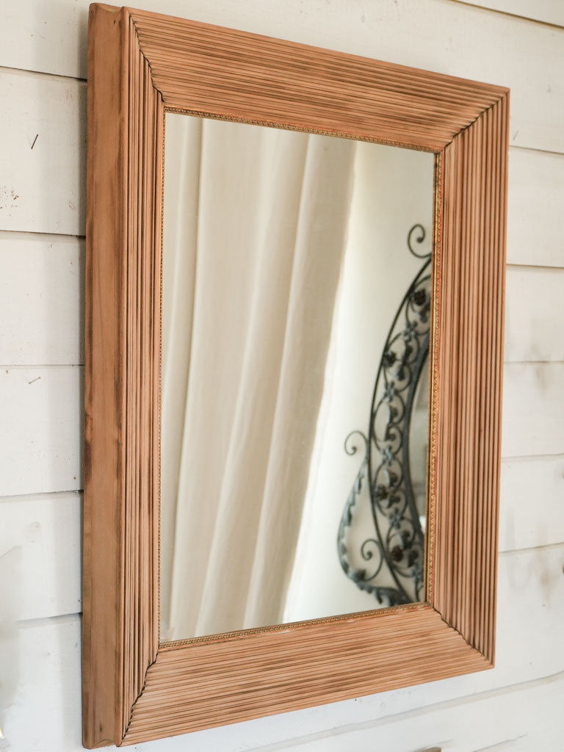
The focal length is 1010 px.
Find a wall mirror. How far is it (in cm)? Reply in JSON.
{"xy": [283, 373], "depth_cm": 120.7}
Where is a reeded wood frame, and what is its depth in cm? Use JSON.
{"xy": [130, 373], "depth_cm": 111.9}
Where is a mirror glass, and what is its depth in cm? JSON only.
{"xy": [291, 376], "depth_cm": 121.1}
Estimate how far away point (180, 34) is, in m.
1.124
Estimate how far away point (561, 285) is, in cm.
142.7
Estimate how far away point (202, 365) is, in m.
1.166
